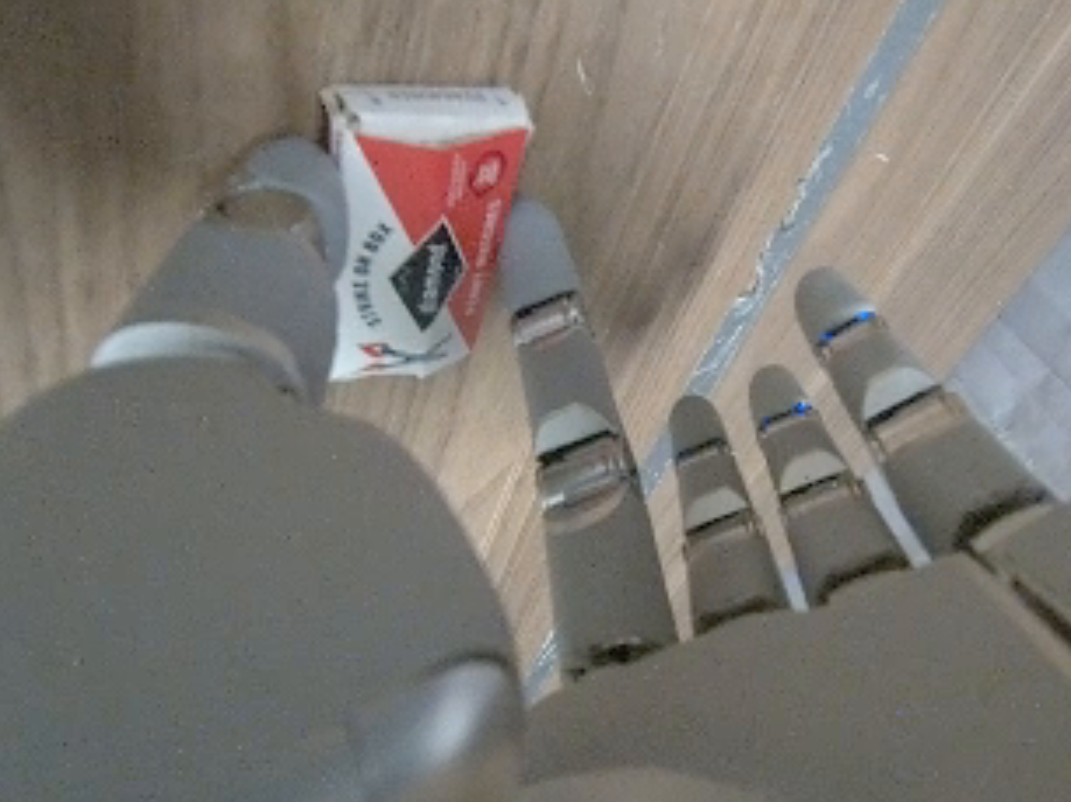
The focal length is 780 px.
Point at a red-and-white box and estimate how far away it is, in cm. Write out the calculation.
Position in the image: (428, 141)
Edge pixels: (426, 89), (436, 368)
Span in the image = sqrt((436 - 426)^2 + (368 - 89)^2) = 279 px
Physical span ≈ 4.9 cm
Distance from the camera = focal length * physical span / span in the image = 780 * 4.9 / 279 = 13.7 cm
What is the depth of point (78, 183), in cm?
11.6
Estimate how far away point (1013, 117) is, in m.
0.293
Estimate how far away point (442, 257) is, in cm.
13.9
